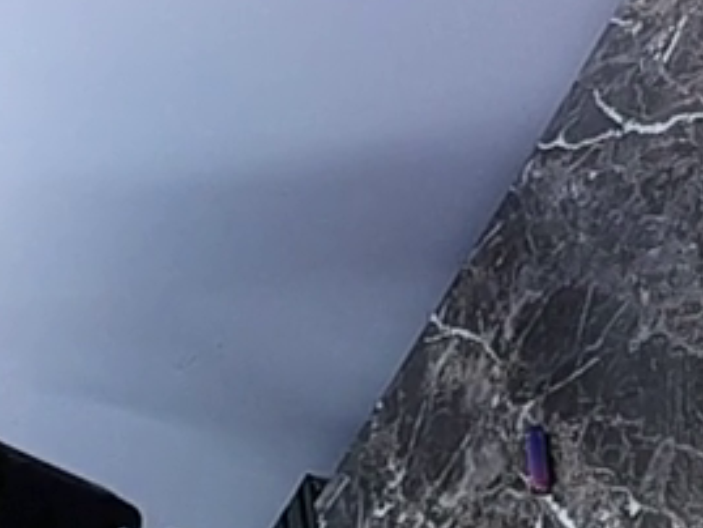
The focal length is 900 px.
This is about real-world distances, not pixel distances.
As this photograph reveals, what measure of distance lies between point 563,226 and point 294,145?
24.0 centimetres

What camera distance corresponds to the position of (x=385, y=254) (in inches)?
29.23

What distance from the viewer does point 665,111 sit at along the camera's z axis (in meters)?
0.525

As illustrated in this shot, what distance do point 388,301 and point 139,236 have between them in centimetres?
21.3

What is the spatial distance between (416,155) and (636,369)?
0.350m

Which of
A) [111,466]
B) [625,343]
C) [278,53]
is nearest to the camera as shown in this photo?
[625,343]

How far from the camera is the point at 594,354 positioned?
462 mm

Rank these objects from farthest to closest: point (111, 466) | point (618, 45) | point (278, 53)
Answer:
point (111, 466), point (278, 53), point (618, 45)

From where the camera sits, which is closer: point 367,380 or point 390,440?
point 390,440

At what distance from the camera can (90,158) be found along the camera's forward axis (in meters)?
0.697

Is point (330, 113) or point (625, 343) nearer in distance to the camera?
point (625, 343)

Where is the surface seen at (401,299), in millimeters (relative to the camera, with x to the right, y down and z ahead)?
(42, 30, 751)

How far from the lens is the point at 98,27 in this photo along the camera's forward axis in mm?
675

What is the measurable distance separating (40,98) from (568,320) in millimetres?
443

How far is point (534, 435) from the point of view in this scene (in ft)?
1.525

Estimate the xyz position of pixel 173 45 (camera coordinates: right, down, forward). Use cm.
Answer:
(-13.9, -17.4, 68.7)

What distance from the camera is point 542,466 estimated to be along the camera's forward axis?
1.446ft

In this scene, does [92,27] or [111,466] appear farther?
[111,466]

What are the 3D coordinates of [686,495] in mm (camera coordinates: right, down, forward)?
(137, 92, 338)

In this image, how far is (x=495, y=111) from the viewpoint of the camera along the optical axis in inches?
28.61

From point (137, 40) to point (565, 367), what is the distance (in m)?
0.420

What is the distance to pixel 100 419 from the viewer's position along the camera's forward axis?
2.448ft

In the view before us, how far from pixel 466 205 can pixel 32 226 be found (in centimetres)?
35.8
